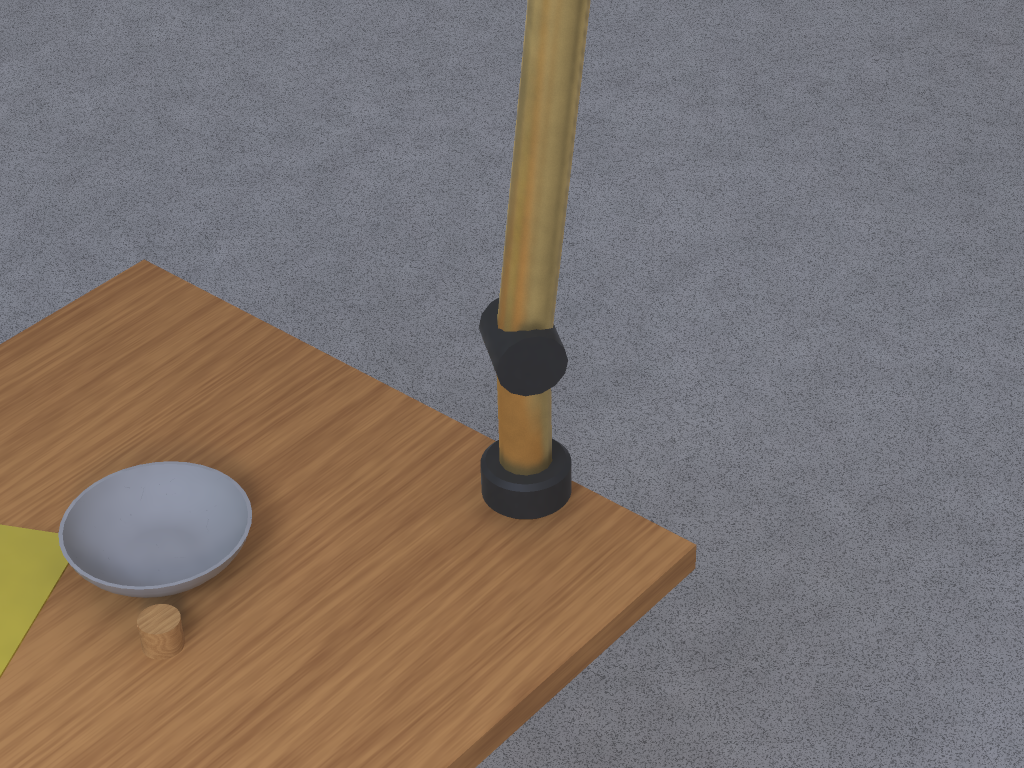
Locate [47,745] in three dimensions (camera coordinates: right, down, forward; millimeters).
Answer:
(-311, 242, 1366)

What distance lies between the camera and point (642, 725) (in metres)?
2.266

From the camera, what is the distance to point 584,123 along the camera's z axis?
3.305 metres

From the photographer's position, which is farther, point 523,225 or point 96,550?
point 96,550

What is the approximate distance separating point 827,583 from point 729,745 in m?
0.290

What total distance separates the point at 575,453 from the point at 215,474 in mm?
1151

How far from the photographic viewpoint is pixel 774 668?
2331 mm

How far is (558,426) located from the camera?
2.688m

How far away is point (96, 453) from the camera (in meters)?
1.609

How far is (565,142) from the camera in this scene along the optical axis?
1.358 metres

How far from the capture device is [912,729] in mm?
2252

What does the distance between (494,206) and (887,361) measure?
26.64 inches

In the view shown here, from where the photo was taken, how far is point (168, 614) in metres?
1.427

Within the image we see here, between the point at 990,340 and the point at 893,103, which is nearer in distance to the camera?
the point at 990,340

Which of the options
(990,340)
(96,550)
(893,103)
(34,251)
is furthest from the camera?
(893,103)

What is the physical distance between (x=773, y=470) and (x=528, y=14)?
1379 mm

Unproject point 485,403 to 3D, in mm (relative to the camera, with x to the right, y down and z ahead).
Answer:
(-35, 26, 2730)

